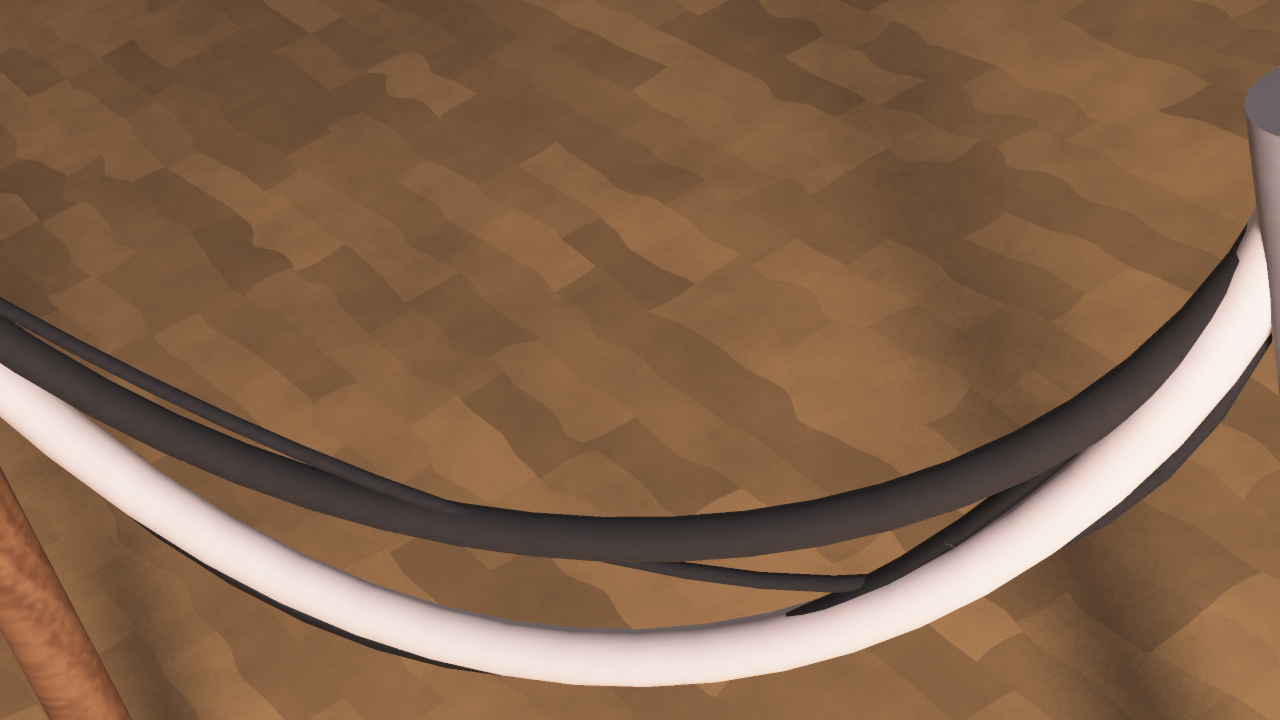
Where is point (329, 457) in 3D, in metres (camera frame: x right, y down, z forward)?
(-0.065, 0.020, 0.495)

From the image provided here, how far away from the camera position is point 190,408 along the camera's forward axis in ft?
1.635

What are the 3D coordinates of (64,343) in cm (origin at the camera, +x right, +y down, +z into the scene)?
(-12.1, -0.3, 50.0)

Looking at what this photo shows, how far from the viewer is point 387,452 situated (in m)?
1.011

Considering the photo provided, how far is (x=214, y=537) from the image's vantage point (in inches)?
20.47

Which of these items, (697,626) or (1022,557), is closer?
(1022,557)

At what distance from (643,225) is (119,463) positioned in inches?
23.79

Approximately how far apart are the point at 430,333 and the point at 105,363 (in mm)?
578

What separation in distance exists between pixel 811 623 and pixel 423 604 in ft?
0.310

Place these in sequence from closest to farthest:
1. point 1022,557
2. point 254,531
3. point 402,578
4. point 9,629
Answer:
point 1022,557 < point 254,531 < point 9,629 < point 402,578

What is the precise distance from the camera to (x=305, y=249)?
1.167 metres

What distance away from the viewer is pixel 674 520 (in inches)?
18.49

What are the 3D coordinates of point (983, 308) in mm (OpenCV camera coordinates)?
(142, -21, 986)

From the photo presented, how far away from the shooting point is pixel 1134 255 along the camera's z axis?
3.246ft

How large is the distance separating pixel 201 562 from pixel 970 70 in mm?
691

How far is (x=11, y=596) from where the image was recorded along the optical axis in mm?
555

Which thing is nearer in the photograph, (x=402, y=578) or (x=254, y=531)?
(x=254, y=531)

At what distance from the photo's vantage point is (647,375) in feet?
3.307

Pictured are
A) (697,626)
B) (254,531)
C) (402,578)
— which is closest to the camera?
(697,626)

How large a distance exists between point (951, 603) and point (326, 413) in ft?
2.068

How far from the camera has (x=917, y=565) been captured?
1.476 feet

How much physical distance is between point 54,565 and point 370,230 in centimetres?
24.8

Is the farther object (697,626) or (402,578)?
(402,578)
